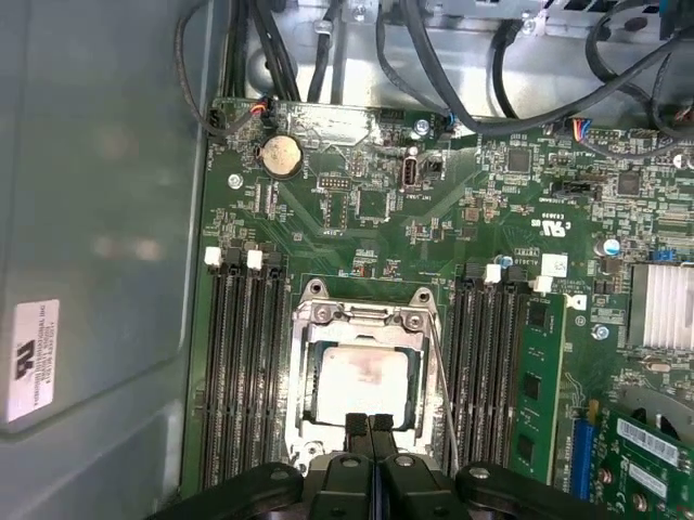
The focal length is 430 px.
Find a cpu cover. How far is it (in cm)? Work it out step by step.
Location: (359, 315)
Endpoints: (291, 371), (436, 381)
Span in the image = √((436 - 291)² + (381 - 371)²) = 145 px
Real span ≈ 7.4 cm
Distance = focal length × real span / span in the image = 430 × 7.4 / 145 = 21.9 cm
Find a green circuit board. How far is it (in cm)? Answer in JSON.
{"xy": [359, 206], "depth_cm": 22.3}
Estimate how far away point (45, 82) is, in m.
0.107
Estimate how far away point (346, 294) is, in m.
0.222
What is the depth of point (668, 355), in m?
0.220
